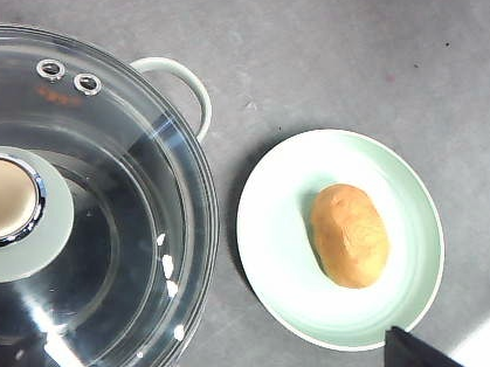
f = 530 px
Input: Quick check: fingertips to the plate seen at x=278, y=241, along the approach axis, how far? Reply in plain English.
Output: The axial distance from the jaws to the plate seen at x=278, y=241 is 35 cm.
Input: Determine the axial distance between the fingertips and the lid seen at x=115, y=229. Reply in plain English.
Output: Moving straight along its axis, the tool tip reaches the level of the lid seen at x=115, y=229 after 28 cm.
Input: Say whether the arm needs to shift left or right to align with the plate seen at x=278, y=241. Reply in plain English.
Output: To reach the plate seen at x=278, y=241, the hand has to go right.
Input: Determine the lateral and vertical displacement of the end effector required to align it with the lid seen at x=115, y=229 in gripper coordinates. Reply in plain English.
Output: The in-plane displacement from the gripper axis to the lid seen at x=115, y=229 amounts to 8 cm left and 8 cm down.
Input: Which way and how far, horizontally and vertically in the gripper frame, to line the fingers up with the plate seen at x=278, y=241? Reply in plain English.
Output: To center the plate seen at x=278, y=241 on the tool axis, the gripper moves 6 cm right and 12 cm down.
